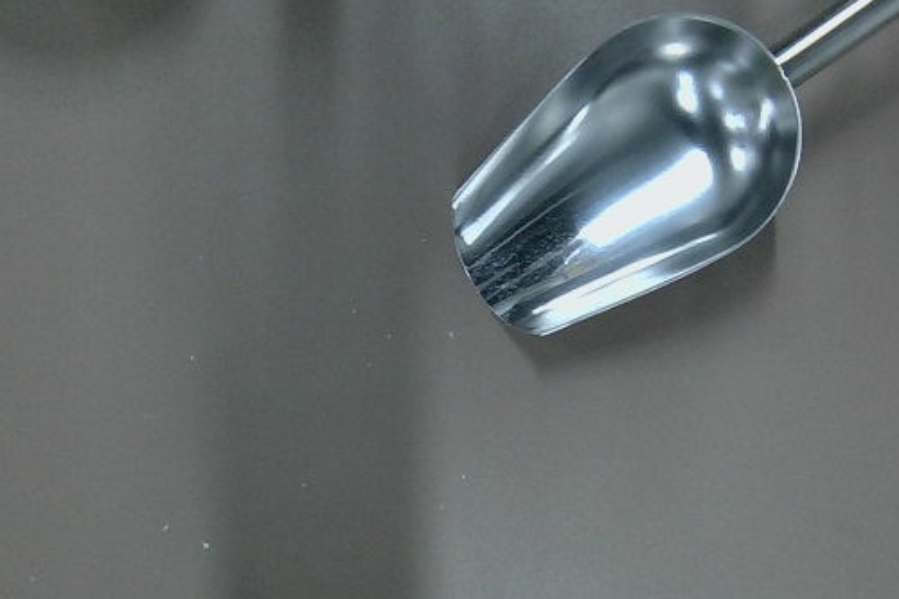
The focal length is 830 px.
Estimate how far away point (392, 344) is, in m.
0.367
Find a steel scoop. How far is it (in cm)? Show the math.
Pixel: (630, 171)
Opposite edges: (633, 26), (792, 185)
Span in pixels = √((792 − 633)² + (185 − 26)²) = 225 px
True span ≈ 8.9 cm
Depth = focal length × true span / span in pixels = 830 × 8.9 / 225 = 32.8 cm
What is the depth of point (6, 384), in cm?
37.0
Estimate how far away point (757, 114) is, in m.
0.331
